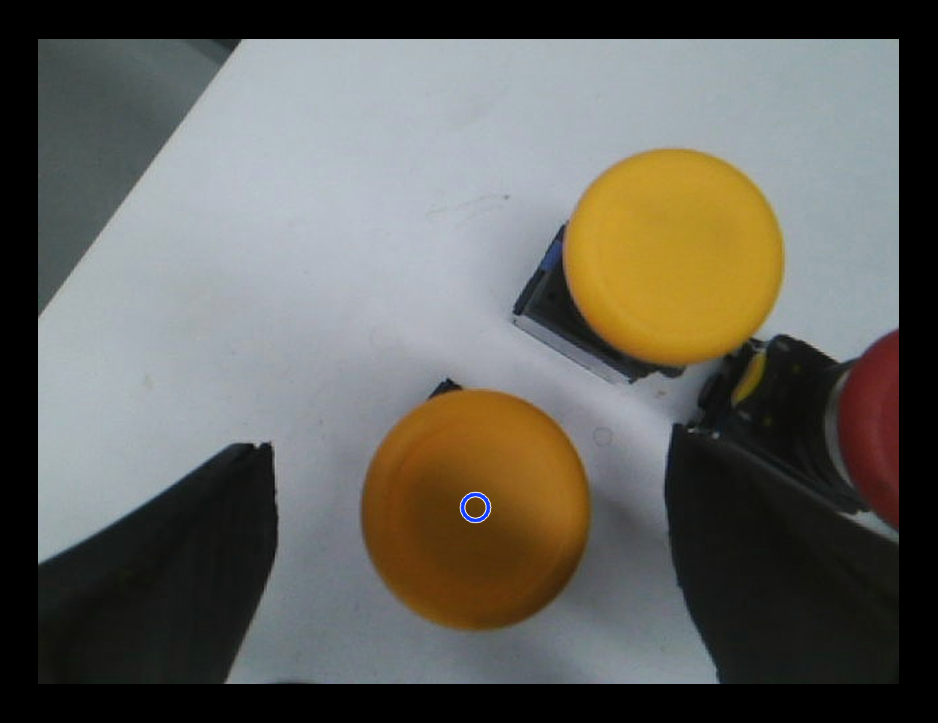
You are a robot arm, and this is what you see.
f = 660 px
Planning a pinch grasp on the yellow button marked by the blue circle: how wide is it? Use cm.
Somewhere near 3.8 centimetres.
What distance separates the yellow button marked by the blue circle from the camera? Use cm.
10.8 centimetres or so.
